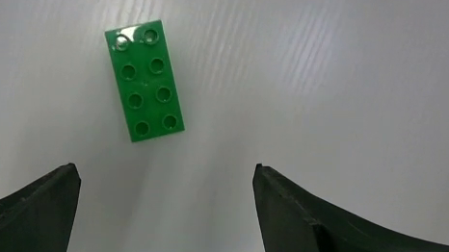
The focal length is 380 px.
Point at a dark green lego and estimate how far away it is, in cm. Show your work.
Position in the image: (138, 49)
Endpoints: (132, 25), (157, 136)
Span in pixels = √((157 − 132)² + (136 − 25)²) = 114 px
True span ≈ 6.3 cm
Depth = focal length × true span / span in pixels = 380 × 6.3 / 114 = 21.0 cm
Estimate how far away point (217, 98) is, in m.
0.226
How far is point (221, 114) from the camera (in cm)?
22.8
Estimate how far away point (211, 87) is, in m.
0.224
